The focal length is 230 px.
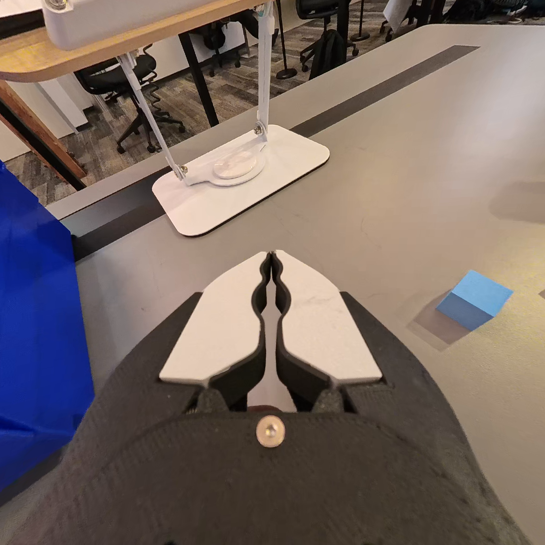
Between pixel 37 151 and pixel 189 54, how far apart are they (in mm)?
1059

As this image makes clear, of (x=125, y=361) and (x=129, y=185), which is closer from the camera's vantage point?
(x=125, y=361)

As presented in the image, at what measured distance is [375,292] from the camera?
0.612ft

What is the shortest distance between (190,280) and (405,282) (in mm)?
196

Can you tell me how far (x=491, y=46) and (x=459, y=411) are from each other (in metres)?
0.620

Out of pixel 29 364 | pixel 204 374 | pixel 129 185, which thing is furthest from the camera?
pixel 129 185

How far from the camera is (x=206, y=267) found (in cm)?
23.5

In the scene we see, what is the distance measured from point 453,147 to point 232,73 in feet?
12.783

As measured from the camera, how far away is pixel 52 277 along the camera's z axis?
21.1 centimetres

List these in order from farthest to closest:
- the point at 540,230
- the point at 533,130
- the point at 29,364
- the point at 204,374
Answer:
the point at 533,130, the point at 540,230, the point at 29,364, the point at 204,374

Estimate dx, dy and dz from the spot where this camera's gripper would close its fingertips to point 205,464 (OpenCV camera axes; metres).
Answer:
(-0.013, 0.048, -0.099)

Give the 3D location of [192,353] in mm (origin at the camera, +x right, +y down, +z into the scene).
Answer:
(-24, 25, 70)

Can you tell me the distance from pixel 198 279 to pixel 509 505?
0.246 metres

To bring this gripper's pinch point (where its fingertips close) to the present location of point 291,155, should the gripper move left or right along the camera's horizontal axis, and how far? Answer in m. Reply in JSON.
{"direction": "right", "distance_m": 0.027}

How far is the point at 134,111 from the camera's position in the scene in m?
2.907

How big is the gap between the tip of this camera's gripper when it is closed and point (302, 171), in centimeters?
19.6

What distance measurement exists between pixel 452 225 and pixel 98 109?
14.906 feet

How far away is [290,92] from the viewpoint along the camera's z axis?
457 mm

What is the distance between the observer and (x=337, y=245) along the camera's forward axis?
8.69 inches

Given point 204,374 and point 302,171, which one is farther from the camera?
point 302,171

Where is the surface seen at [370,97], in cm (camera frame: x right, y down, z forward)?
(16.4, -29.2, 38.2)

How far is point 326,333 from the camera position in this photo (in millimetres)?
76

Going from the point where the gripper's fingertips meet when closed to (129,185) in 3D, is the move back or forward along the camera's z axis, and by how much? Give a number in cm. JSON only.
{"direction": "forward", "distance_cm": 22.0}

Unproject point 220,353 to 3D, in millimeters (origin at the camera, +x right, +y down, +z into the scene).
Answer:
(-16, 25, 70)

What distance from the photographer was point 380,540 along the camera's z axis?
0.036m

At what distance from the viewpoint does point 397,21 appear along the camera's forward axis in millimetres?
2487

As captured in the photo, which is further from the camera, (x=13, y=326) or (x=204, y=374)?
(x=13, y=326)
